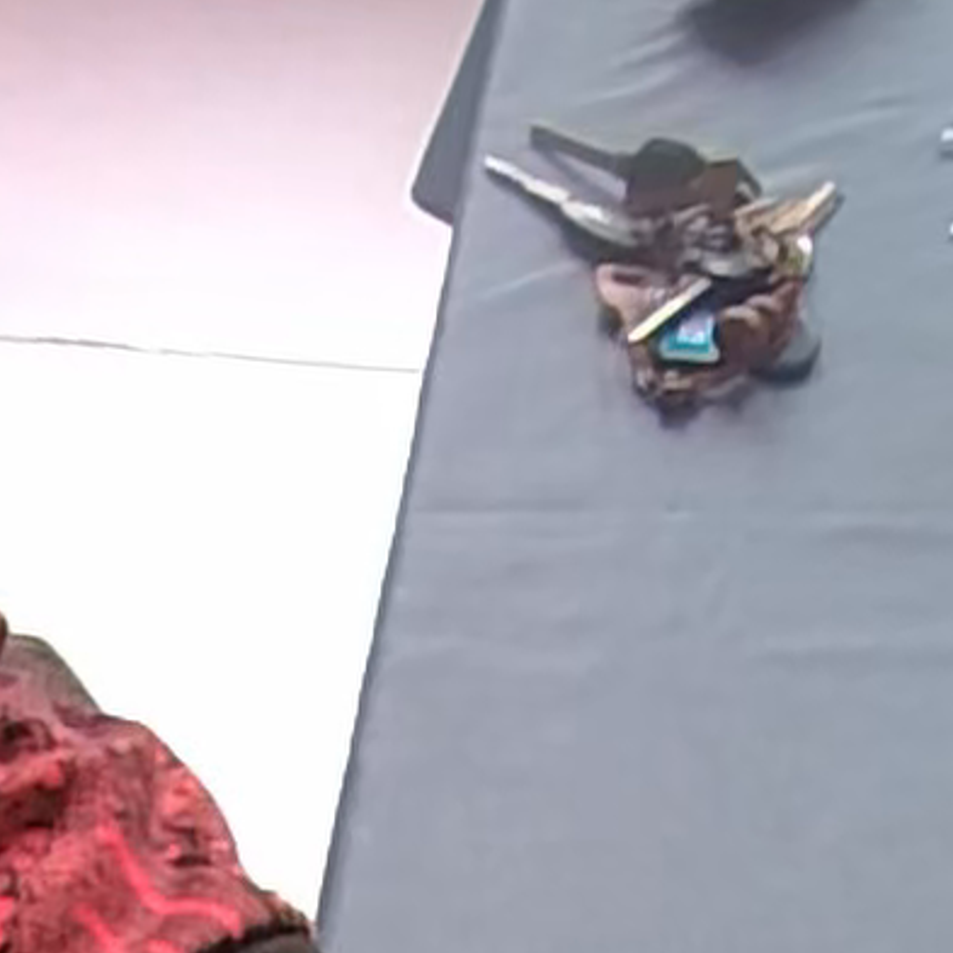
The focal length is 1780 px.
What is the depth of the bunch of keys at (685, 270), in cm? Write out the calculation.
Edges: (494, 181), (835, 183)
Real span ≈ 10.9 cm
Span in pixels = √((835 − 494)² + (183 − 181)²) = 341 px
Depth = focal length × real span / span in pixels = 1780 × 10.9 / 341 = 56.9 cm
